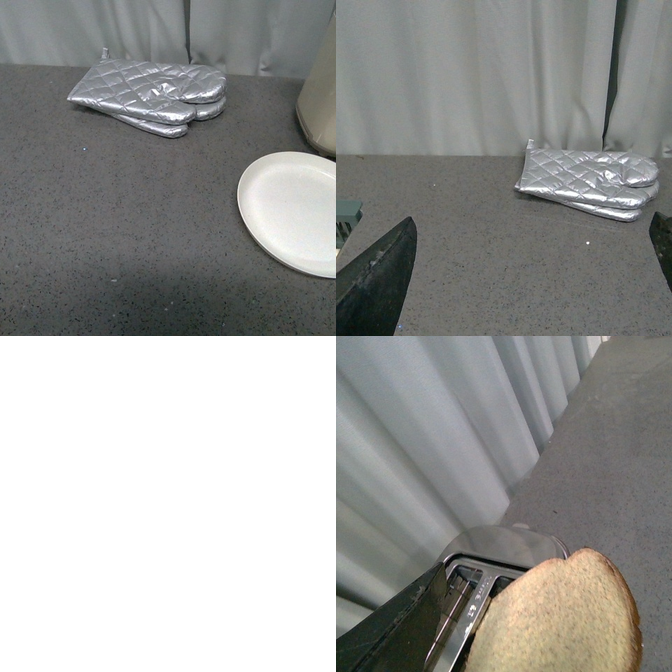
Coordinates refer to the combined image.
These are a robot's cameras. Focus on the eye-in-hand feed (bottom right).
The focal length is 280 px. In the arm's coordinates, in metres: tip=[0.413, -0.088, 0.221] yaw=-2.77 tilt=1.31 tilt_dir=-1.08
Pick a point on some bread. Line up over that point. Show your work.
Bread: at (557, 618)
Going straight down, the gripper lands at: (599, 635)
Offset right in the image: about -0.025 m
Offset up in the image: about 0.015 m
Image right, in the arm's axes = (cos(yaw), sin(yaw)) = (cos(-2.77), sin(-2.77)) = (-0.932, -0.363)
Image up, in the arm's axes = (-sin(yaw), cos(yaw)) = (0.363, -0.932)
Move = offset right * image right + offset up * image up = -0.025 * (-0.932, -0.363) + 0.015 * (0.363, -0.932) = (0.029, -0.005) m
Target = tip + move = (0.413, -0.088) + (0.029, -0.005) = (0.442, -0.093) m
Distance to move = sqrt(0.029^2 + (-0.005)^2) = 0.029 m
Already lined up (within 0.02 m)? 0.029 >= 0.02, so no
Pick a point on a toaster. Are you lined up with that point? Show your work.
Toaster: at (493, 571)
Going straight down, the gripper lands at: (599, 635)
Offset right in the image: about -0.102 m
Offset up in the image: about 0.089 m
Image right, in the arm's axes = (cos(yaw), sin(yaw)) = (cos(-2.77), sin(-2.77)) = (-0.932, -0.363)
Image up, in the arm's axes = (-sin(yaw), cos(yaw)) = (0.363, -0.932)
Move = offset right * image right + offset up * image up = -0.102 * (-0.932, -0.363) + 0.089 * (0.363, -0.932) = (0.127, -0.046) m
Target = tip + move = (0.413, -0.088) + (0.127, -0.046) = (0.540, -0.134) m
Distance to move = sqrt(0.127^2 + (-0.046)^2) = 0.135 m
Lined up (within 0.02 m)? 0.135 >= 0.02, so no
